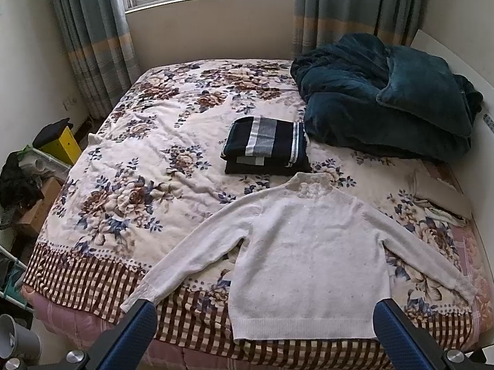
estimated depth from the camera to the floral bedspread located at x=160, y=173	70.5 centimetres
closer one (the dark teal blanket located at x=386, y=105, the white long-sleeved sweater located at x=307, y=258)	the white long-sleeved sweater
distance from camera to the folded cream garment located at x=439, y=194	68.0 centimetres
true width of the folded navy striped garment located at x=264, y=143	22.8 centimetres
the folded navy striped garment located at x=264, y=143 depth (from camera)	69.5 centimetres
